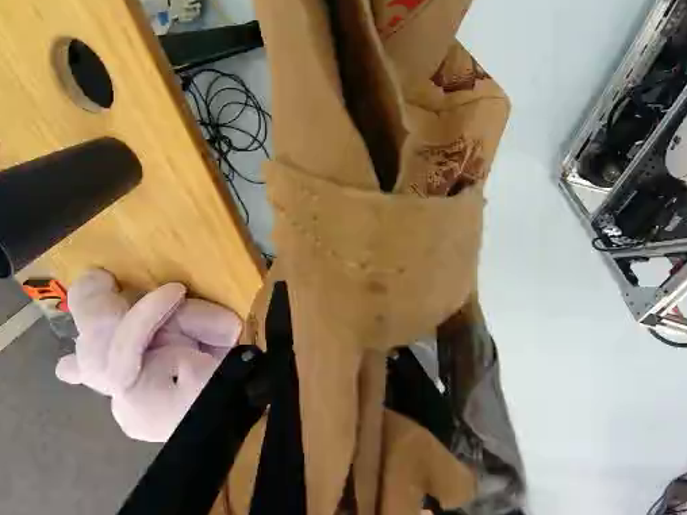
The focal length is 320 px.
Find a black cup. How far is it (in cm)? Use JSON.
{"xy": [4, 218], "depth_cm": 26.0}
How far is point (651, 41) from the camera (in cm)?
65.6
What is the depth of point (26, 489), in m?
0.66
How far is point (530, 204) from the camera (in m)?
0.98
